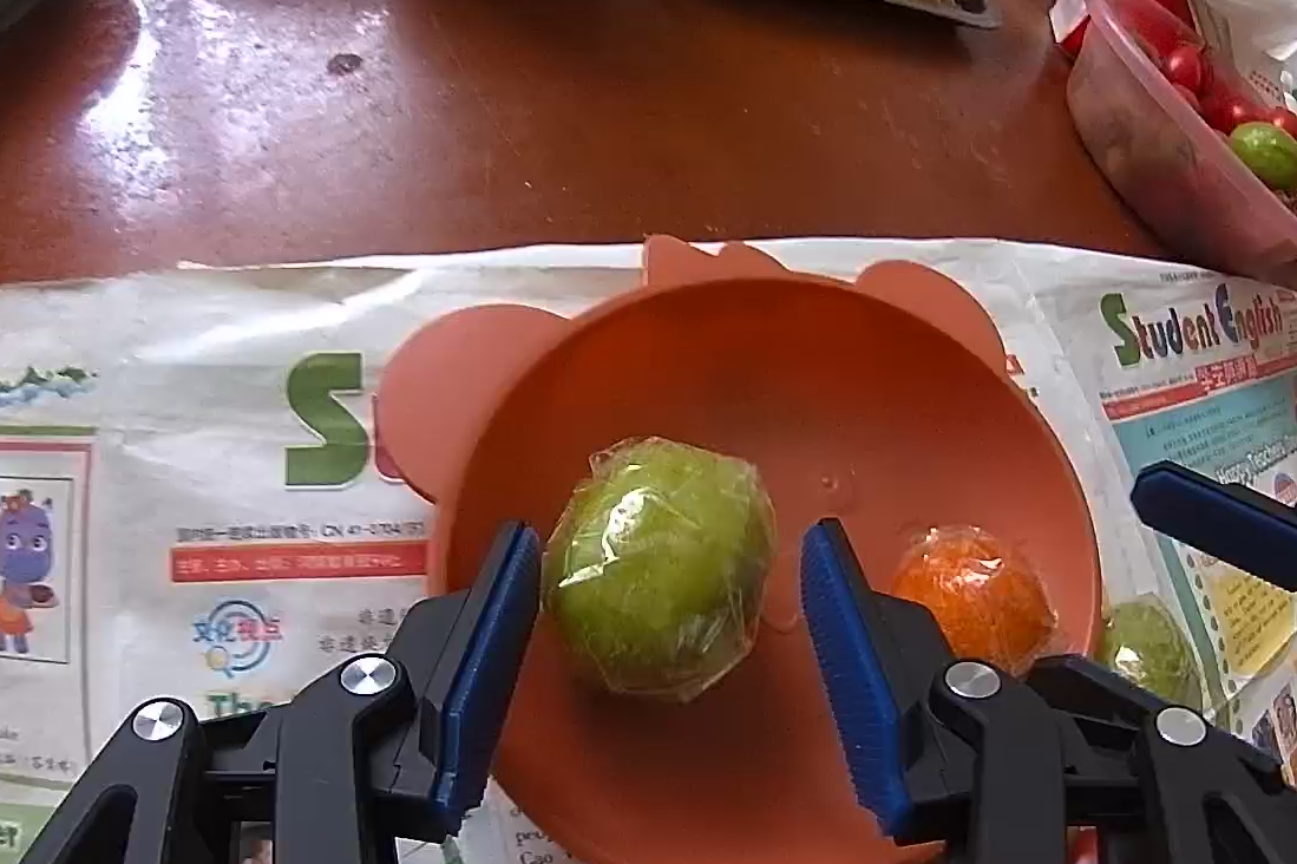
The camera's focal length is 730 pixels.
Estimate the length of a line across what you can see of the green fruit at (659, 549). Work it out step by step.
Physical size ≈ 4.4 cm
Edge pixels: (626, 693), (685, 444)
Apparent size = √((685 − 626)² + (693 − 444)²) = 256 px
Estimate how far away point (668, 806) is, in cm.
12.1
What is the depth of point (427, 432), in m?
0.130
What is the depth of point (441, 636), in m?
0.089
